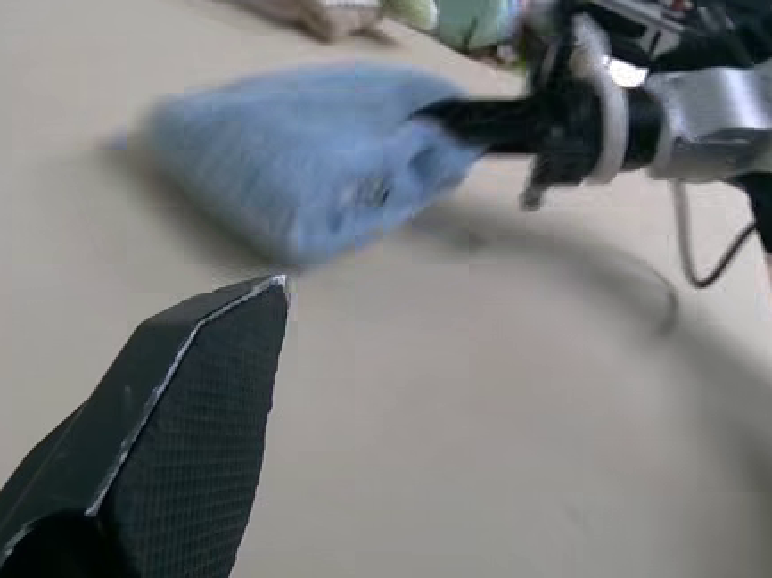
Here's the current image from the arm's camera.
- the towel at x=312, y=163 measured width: 124 millimetres
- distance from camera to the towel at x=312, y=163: 307 millimetres
